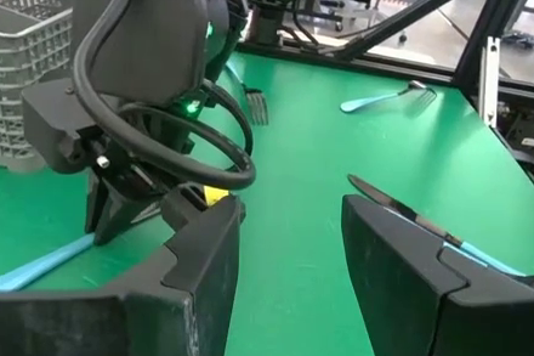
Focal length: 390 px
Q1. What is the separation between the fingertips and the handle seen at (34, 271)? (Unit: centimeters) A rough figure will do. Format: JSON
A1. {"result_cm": 25}

